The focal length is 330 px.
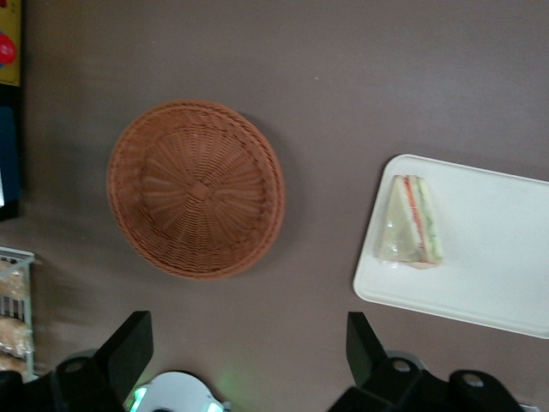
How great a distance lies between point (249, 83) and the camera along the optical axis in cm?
53.0

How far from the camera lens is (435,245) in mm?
563

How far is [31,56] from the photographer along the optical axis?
21.85 inches

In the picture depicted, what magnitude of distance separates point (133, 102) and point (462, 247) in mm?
607

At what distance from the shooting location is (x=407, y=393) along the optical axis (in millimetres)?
92

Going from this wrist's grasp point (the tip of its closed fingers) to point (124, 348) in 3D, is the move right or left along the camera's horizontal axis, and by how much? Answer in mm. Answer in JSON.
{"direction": "left", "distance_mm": 43}

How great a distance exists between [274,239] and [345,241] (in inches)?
4.85

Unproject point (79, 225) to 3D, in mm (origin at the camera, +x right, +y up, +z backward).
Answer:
(-375, -28, -628)

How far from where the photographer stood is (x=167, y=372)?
0.680m

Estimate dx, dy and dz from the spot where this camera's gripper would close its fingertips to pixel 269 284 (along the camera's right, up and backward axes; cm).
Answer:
(-0.1, -8.5, -45.4)

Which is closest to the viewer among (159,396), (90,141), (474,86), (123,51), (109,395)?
(109,395)

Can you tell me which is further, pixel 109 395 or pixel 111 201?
pixel 111 201

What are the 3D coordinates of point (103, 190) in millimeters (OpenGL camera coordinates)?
(-317, 36, -605)

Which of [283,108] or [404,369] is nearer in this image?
[404,369]

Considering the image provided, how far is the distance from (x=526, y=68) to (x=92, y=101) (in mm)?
684

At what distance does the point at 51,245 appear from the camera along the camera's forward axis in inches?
25.45

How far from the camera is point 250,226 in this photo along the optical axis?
1.889ft

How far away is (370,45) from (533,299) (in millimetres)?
510

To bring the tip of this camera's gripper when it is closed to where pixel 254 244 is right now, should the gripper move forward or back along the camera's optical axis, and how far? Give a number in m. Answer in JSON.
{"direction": "forward", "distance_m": 0.393}

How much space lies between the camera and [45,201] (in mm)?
623

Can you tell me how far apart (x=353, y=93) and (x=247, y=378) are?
57.7 cm

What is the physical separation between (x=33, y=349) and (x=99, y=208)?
13.91 inches

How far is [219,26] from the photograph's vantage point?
51.3 cm

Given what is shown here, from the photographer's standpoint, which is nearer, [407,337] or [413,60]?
[413,60]

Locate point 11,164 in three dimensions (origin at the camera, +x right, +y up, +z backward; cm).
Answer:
(-43.3, 7.5, -54.0)

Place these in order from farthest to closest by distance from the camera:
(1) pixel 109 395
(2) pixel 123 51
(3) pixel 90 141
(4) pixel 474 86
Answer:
(3) pixel 90 141 → (2) pixel 123 51 → (4) pixel 474 86 → (1) pixel 109 395

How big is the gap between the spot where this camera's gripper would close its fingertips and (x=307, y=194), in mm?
415
